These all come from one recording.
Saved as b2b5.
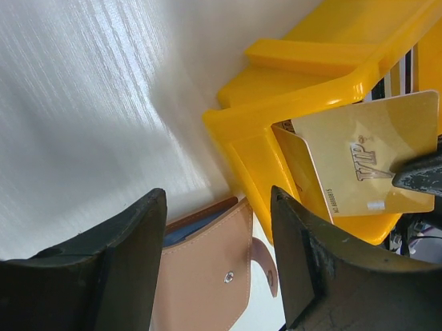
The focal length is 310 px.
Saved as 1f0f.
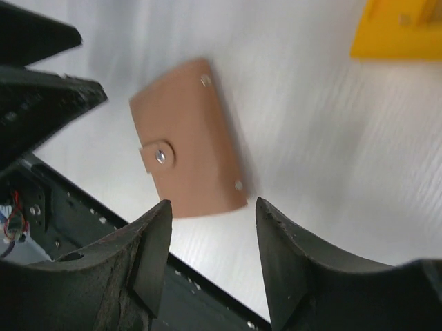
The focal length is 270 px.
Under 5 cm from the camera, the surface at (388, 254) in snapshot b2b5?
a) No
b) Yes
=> a
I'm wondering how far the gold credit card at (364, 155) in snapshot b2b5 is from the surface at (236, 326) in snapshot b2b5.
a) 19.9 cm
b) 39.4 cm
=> a
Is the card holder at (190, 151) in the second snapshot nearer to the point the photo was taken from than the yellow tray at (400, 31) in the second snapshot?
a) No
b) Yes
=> a
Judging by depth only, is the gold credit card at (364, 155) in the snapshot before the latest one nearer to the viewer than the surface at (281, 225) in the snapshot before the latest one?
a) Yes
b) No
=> b
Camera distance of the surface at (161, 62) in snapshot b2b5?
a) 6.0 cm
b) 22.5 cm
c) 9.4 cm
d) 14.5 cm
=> d
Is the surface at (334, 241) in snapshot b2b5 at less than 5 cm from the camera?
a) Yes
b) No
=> b
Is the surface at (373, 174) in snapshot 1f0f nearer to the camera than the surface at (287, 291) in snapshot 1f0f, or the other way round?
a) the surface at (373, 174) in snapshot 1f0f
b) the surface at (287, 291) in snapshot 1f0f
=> b
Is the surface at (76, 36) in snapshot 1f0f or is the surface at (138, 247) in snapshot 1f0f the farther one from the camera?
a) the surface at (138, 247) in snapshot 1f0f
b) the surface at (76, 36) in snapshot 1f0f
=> b
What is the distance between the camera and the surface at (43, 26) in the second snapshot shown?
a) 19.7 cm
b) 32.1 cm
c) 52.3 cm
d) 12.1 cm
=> a
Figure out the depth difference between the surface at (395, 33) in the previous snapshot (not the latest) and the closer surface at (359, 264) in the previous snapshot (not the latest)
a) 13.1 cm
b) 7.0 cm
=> b
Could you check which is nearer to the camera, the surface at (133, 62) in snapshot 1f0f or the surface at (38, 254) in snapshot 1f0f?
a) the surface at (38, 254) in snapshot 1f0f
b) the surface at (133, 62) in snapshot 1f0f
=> b
